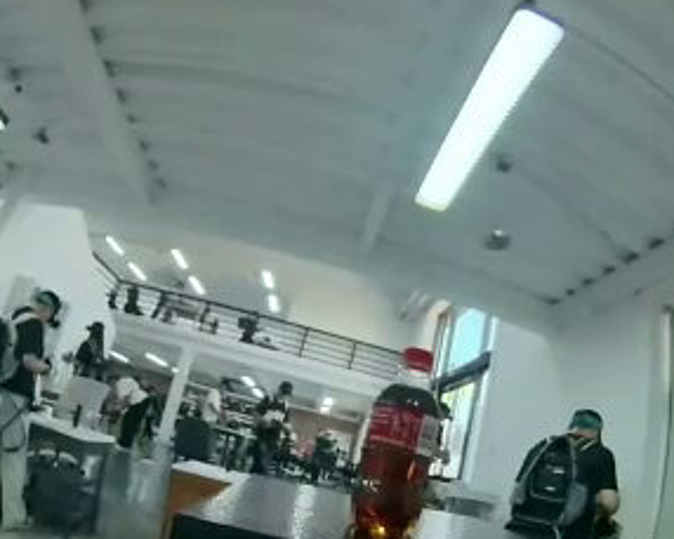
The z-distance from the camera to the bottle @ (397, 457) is 233 mm.
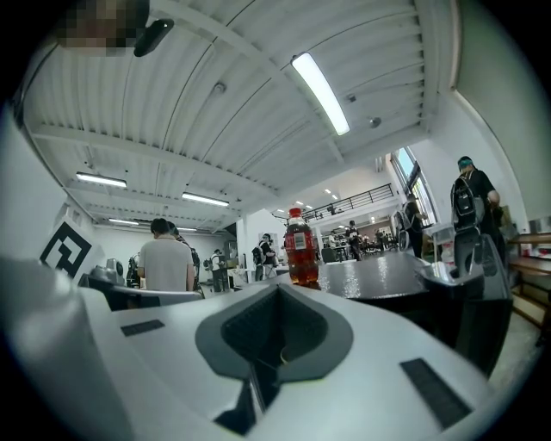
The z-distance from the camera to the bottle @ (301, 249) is 246 mm.
